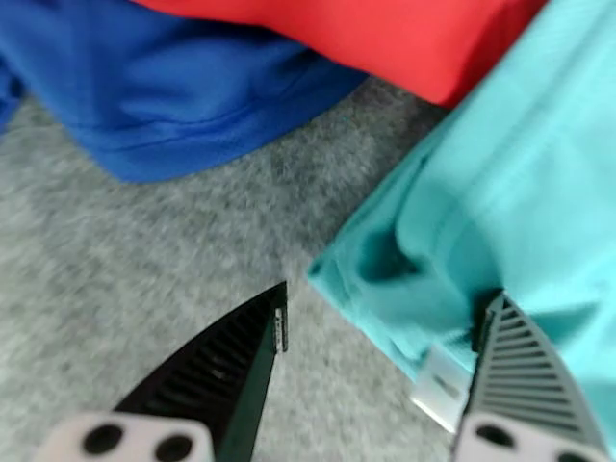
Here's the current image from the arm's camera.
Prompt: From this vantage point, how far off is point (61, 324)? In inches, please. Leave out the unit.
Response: 4.7

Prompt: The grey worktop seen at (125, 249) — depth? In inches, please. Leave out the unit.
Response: 4.6

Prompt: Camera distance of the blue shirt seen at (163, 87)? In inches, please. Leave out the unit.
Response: 3.8

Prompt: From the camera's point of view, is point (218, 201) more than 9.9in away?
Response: no

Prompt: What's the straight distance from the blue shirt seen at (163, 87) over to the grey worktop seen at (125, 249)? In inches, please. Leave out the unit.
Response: 1.7

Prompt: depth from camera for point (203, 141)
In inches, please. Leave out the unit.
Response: 4.2

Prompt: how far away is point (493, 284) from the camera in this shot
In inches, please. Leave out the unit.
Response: 4.6

